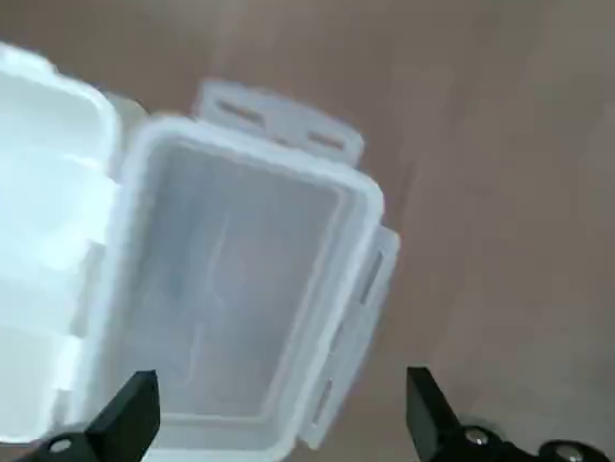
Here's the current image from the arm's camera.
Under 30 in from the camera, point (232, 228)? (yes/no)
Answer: Yes
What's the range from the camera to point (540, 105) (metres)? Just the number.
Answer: 0.339
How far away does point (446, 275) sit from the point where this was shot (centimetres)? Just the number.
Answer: 37.4
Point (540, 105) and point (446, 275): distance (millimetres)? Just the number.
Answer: 161
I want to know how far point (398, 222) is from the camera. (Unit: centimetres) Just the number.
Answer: 35.6
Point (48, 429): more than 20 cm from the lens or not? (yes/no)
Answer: Yes
